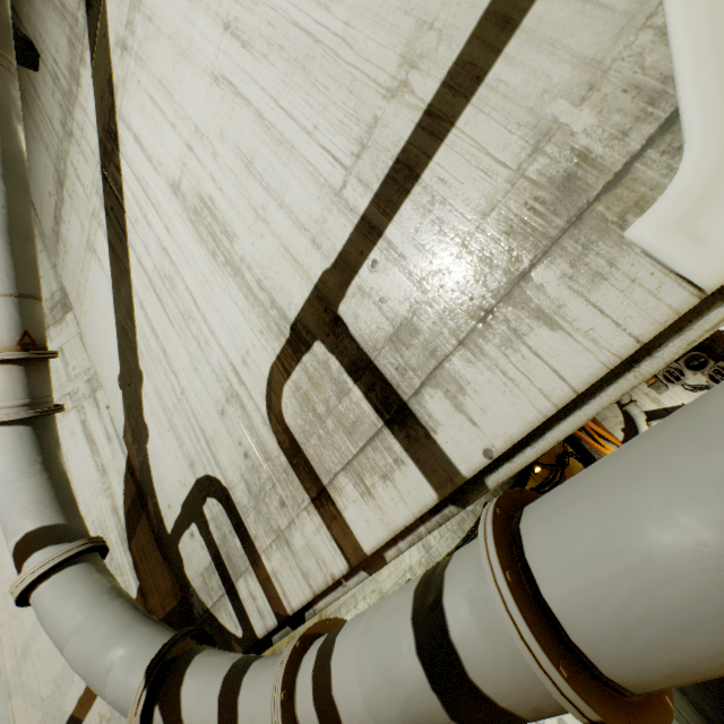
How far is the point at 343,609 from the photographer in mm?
4328

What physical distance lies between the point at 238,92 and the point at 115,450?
420 centimetres

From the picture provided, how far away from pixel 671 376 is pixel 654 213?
1781 cm

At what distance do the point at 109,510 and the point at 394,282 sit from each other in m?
4.51

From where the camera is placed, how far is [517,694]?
100 centimetres

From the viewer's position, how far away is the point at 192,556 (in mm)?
3533

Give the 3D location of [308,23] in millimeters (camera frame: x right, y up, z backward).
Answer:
(-308, 1941, -2074)

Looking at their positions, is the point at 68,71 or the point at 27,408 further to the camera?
the point at 68,71

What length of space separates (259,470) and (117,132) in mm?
4009

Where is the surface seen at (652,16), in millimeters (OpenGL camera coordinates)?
(924, 1100, -1152)

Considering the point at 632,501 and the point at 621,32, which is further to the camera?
the point at 621,32

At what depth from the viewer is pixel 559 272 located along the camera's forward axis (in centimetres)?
137

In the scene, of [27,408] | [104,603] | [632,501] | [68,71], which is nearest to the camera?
[632,501]

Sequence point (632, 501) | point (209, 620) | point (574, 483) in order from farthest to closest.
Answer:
point (209, 620) > point (574, 483) > point (632, 501)

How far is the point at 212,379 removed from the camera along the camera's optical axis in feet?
10.0

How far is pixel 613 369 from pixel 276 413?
1.96m

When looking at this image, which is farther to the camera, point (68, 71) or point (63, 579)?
point (68, 71)

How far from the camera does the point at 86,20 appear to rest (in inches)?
168

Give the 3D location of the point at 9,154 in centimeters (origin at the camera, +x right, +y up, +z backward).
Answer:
(-303, 178, -311)

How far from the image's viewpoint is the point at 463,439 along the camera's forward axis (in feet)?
5.46

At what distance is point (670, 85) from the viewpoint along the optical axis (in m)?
1.14

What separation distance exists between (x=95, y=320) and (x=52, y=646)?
12.3 feet

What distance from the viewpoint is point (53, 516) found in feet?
10.0
